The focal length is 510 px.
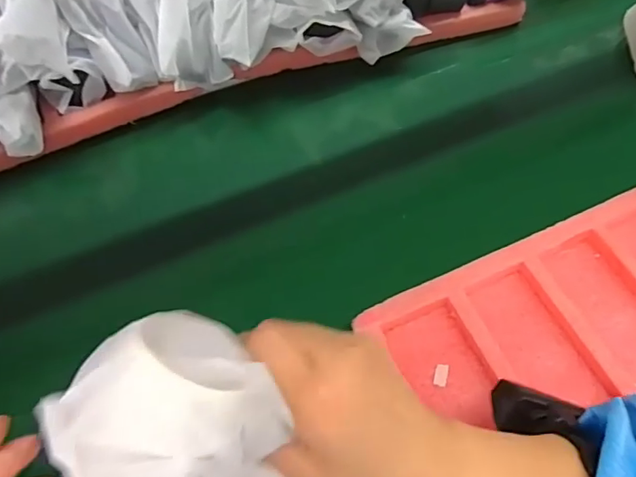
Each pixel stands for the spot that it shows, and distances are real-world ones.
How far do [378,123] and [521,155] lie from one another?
224mm

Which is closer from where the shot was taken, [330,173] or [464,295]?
[464,295]

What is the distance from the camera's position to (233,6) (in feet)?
1.950

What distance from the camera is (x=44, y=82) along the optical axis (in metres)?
0.602

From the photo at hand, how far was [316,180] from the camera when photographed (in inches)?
26.67

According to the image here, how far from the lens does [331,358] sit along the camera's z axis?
9.91 inches

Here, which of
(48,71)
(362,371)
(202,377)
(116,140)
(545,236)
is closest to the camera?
(202,377)

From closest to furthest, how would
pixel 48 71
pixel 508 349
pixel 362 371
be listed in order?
pixel 362 371
pixel 508 349
pixel 48 71

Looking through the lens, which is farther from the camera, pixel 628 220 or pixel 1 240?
pixel 1 240

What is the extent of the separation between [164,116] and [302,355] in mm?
534

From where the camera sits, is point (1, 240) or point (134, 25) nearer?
point (134, 25)

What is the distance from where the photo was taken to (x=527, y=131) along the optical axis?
69.1 centimetres

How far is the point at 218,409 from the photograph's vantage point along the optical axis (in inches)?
7.60

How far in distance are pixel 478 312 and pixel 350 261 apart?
0.295m

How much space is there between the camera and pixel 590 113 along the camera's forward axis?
65.5 cm

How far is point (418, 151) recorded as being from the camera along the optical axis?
0.703m

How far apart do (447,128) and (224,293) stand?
0.374m

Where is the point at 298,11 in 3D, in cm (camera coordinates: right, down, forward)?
(-2.3, -27.8, 60.5)

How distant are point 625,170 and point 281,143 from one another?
1.633 ft

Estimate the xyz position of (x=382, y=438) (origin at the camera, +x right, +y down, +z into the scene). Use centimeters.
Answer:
(3.2, 9.5, 25.1)

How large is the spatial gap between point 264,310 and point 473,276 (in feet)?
0.995

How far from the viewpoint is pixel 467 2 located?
0.686 m

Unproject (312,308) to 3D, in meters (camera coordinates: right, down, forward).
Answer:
(-0.005, 0.094, 0.700)
